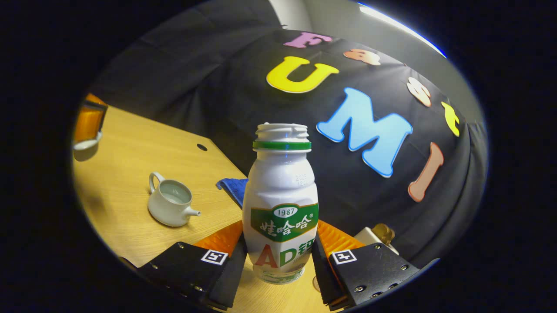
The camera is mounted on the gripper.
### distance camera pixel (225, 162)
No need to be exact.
about 58 centimetres

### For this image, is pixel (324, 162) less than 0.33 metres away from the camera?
nope

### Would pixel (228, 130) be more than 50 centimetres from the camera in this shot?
yep

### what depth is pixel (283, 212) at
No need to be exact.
about 7 centimetres

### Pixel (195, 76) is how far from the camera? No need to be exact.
about 55 centimetres

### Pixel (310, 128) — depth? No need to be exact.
about 51 centimetres

